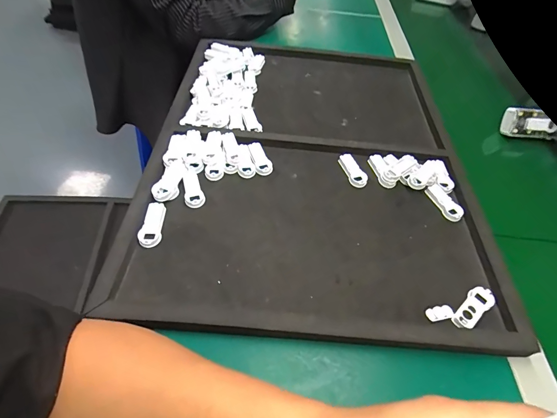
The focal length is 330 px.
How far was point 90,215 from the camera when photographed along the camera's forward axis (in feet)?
2.85

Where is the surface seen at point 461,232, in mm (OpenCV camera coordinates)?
(223, 29, 404)

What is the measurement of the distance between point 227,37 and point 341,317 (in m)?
0.54

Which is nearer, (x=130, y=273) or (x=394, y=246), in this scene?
(x=130, y=273)

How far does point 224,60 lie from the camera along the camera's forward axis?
0.57 m

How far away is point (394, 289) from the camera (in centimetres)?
35.4

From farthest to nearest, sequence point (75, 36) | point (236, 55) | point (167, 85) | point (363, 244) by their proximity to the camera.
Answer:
point (75, 36) > point (167, 85) > point (236, 55) > point (363, 244)

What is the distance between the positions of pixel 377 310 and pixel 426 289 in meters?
0.07

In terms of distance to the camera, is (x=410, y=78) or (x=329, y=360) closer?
(x=329, y=360)

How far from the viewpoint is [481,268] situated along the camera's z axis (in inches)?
14.58

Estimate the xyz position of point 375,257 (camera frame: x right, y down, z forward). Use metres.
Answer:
(0.110, 0.055, 0.379)

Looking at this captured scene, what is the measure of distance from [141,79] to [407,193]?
0.62 metres

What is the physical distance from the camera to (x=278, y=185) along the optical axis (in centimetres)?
43.5

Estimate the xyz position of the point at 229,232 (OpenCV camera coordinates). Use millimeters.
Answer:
(-57, 28, 386)

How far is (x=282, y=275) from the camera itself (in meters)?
0.36

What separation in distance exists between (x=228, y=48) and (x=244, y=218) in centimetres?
36.3

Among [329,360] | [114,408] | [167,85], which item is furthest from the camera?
[167,85]

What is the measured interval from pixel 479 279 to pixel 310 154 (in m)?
0.26

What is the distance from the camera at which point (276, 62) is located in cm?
60.3

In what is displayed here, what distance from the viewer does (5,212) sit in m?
0.82

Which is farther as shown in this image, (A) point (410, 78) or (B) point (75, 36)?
(B) point (75, 36)

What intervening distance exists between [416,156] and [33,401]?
0.47m

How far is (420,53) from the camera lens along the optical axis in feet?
3.29
